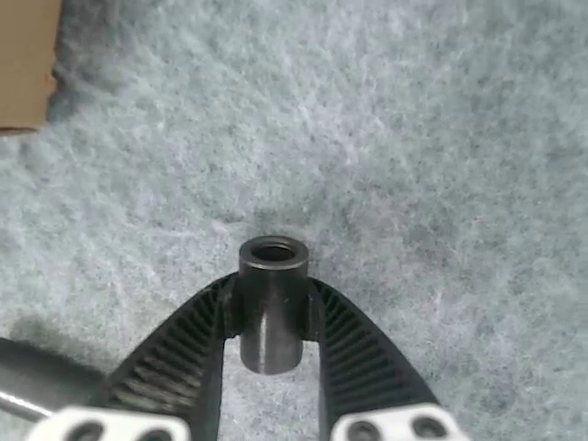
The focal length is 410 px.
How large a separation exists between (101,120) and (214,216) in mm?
42

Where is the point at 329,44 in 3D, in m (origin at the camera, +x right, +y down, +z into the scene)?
(0.007, -0.051, 0.120)

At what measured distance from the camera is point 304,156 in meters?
0.126

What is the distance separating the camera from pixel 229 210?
12.8 cm

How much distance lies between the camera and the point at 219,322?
10.4 cm

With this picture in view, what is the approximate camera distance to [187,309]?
10.3cm

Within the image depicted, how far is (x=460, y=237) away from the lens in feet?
0.440

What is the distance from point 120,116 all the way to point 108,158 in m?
0.013

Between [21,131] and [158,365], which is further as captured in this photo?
[21,131]

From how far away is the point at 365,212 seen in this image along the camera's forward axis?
131mm

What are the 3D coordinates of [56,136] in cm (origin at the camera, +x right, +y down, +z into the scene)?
(-7.2, -2.5, 12.0)

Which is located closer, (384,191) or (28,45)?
(28,45)

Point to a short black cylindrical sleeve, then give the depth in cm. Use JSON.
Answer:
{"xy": [269, 331], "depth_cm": 11.1}

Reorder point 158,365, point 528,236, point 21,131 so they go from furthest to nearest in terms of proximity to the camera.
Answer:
point 528,236, point 21,131, point 158,365

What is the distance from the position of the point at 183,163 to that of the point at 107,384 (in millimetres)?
66

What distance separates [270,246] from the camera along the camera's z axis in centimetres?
12.1

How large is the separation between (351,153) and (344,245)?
1.15 inches

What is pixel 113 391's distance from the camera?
79 mm
